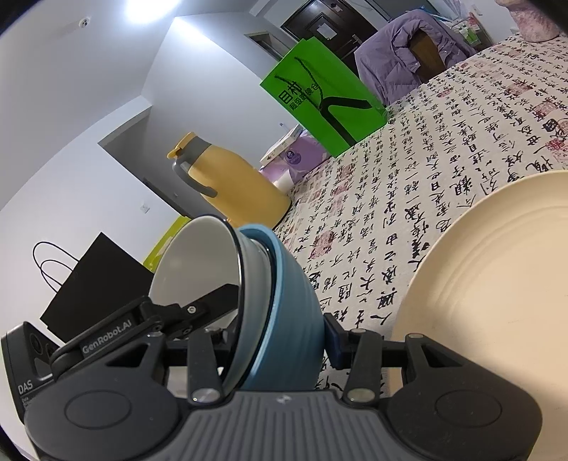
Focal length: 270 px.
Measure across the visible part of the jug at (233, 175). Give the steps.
Real span: about 13.3 cm
Endpoints: (210, 203), (246, 161)
Span in the image = sqrt((246 - 210)^2 + (203 - 161)^2) = 55 px
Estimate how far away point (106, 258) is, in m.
0.504
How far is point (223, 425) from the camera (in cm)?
4.6
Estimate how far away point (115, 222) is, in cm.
233.8
